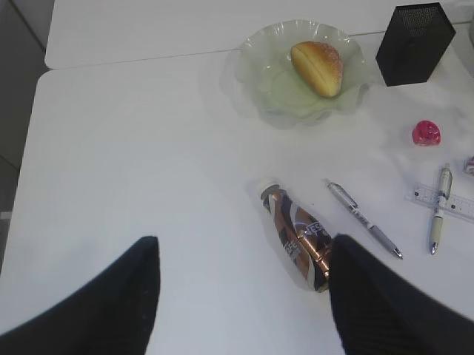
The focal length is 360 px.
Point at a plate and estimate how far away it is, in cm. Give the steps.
Pixel: (278, 92)
Endpoints: (240, 56), (366, 82)
Apparent span = sqrt((366 - 240)^2 + (82 - 56)^2) = 129 px
True span ≈ 21.0 cm
Depth = focal length * true span / apparent span = 360 * 21.0 / 129 = 58.6 cm
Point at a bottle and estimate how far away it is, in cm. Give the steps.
Pixel: (306, 242)
Endpoints: (282, 244), (317, 220)
Apparent span = sqrt((317 - 282)^2 + (244 - 220)^2) = 42 px
True span ≈ 5.4 cm
Depth = focal length * true span / apparent span = 360 * 5.4 / 42 = 46.3 cm
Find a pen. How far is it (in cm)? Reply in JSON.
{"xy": [338, 191], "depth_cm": 53.1}
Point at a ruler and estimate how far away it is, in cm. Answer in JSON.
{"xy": [460, 207], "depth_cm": 51.1}
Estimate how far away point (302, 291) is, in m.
0.474
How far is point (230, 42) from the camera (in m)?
0.705
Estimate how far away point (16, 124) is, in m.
1.291
